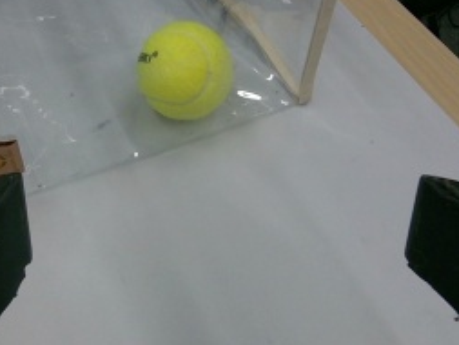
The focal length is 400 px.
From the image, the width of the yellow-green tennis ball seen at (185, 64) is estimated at 61 mm.
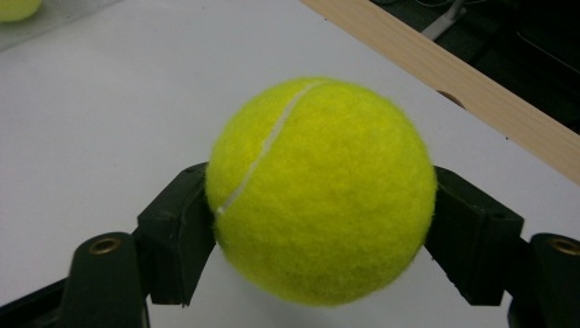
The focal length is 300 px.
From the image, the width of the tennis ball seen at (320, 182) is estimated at 57 mm.
